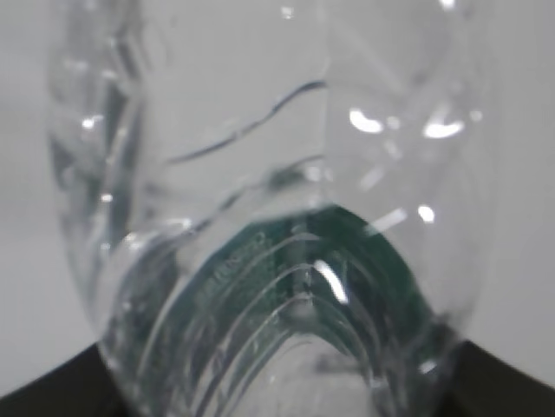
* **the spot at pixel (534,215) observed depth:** 28.7 centimetres
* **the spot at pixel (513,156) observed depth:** 29.5 centimetres
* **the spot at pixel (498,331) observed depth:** 29.0 centimetres
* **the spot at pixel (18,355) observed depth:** 37.3 centimetres
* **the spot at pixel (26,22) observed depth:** 29.2 centimetres
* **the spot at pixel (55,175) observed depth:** 34.9 centimetres
